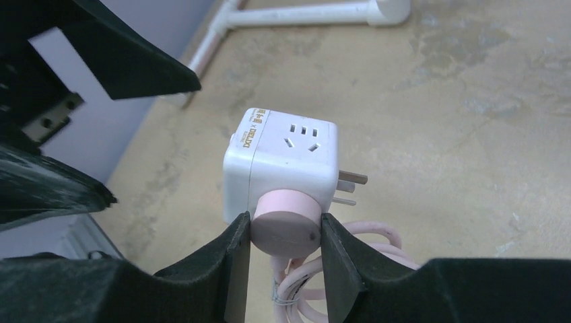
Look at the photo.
Quick one: depth of the spot at pixel x=539, y=116? Give it in centimeters. Round it. -> 24 cm
Range to the spot at pixel x=157, y=18? Give it in centimeters. Round it. -> 64 cm
which is nearer, the spot at pixel x=244, y=219 or the spot at pixel x=336, y=36 -> The spot at pixel x=244, y=219
Could you work out the distance between the spot at pixel x=336, y=36 and the spot at pixel x=244, y=219? Give it in centimeters. Round it. -> 36 cm
